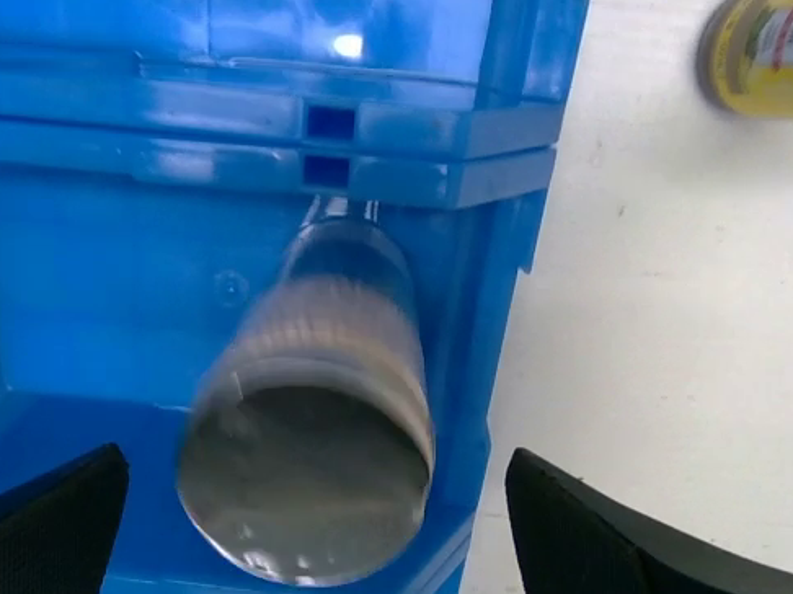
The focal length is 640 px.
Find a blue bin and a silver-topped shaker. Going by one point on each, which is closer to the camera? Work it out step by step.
Blue bin: pixel (15, 268), depth ~ 28.3 cm
Silver-topped shaker: pixel (309, 425), depth ~ 13.4 cm
Compare the depths: 13.4 < 28.3
Closer to the camera: silver-topped shaker
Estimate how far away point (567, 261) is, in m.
0.268
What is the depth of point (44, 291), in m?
0.287
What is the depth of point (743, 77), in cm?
20.2
